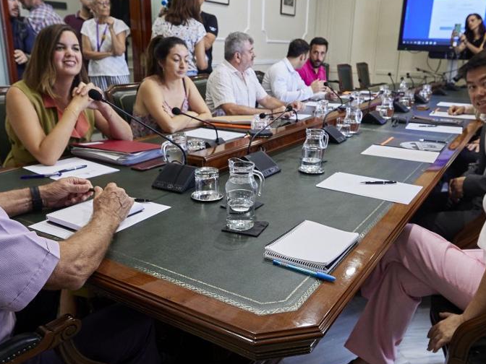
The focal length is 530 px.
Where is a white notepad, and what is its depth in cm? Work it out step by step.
Location: (370, 188)
Edge pixels: (320, 182), (418, 193)
Apparent span = sqrt((418 - 320)**2 + (193 - 182)**2) = 99 px
Physical span ~ 26.5 cm
Distance from the camera = focal length * physical span / apparent span = 530 * 26.5 / 99 = 141.9 cm
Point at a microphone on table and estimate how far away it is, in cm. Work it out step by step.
Location: (170, 170)
Edge pixels: (94, 88), (189, 188)
Apparent span = sqrt((189 - 94)**2 + (188 - 88)**2) = 138 px
Physical span ~ 37.1 cm
Distance from the camera = focal length * physical span / apparent span = 530 * 37.1 / 138 = 142.5 cm
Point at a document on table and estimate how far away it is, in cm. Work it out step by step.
Location: (87, 214)
Edge pixels: (48, 217), (170, 206)
Apparent span = sqrt((170 - 48)**2 + (217 - 206)**2) = 122 px
Physical span ~ 28.1 cm
Distance from the camera = focal length * physical span / apparent span = 530 * 28.1 / 122 = 122.1 cm
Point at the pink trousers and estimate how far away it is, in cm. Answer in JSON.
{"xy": [445, 279], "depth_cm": 126.2}
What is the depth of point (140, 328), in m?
1.108
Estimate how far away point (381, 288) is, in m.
1.389
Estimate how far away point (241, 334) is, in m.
0.828
